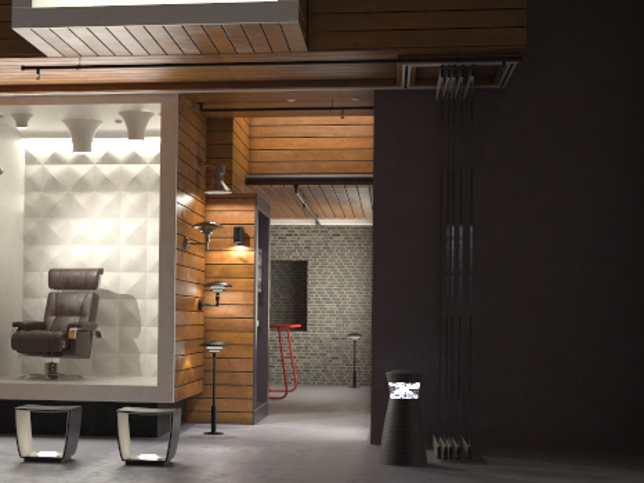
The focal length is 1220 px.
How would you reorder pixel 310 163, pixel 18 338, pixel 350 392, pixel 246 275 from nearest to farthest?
pixel 18 338
pixel 246 275
pixel 310 163
pixel 350 392

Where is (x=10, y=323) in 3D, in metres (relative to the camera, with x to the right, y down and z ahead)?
(-3.06, 0.81, 11.82)

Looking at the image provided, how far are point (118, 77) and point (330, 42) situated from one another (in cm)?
201

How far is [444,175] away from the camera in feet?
32.5

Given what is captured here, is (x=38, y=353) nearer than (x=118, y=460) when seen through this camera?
No

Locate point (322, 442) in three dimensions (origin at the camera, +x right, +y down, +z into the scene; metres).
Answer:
(0.01, 1.73, 10.53)

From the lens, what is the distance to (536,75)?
34.7ft

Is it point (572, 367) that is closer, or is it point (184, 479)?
point (184, 479)

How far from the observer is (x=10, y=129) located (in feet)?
38.9

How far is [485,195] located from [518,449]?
2144 millimetres

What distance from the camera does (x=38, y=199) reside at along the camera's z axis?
484 inches

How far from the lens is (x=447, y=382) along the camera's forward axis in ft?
30.4

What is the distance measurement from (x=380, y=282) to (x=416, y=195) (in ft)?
2.62

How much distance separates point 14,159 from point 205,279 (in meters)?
2.24

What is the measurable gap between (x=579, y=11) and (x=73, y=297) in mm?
5291

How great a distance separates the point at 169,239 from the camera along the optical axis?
10504mm

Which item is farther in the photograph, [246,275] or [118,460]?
[246,275]

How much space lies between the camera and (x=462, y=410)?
1008 centimetres

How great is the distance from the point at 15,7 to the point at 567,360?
209 inches

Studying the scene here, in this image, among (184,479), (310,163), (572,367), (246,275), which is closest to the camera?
(184,479)

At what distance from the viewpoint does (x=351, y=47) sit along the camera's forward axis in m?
9.24

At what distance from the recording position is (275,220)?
1839 cm

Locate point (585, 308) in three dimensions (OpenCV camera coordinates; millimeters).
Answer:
(2175, 563, 10425)
